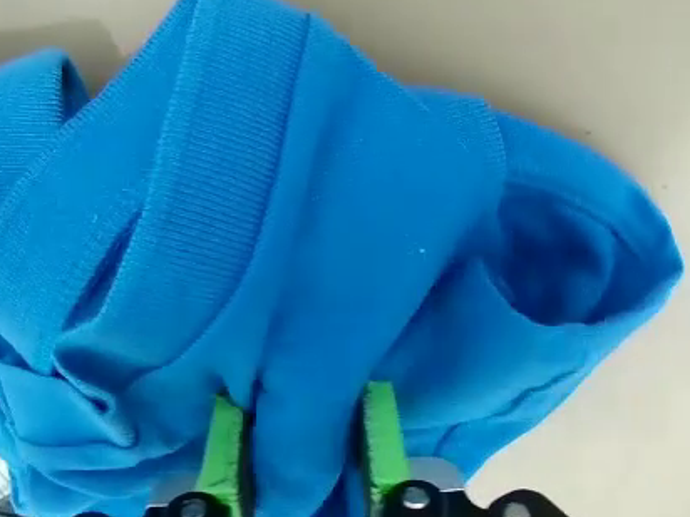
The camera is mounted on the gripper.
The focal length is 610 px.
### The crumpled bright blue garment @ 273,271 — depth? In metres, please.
About 0.12 metres.

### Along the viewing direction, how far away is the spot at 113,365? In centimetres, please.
I'd say 12 centimetres.

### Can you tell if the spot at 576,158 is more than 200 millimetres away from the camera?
no

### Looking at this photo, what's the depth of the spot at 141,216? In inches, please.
That's 4 inches.

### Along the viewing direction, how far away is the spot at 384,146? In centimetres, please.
It's 11 centimetres away.

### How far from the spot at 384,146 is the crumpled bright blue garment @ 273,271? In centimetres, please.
Straight line: 3 centimetres.

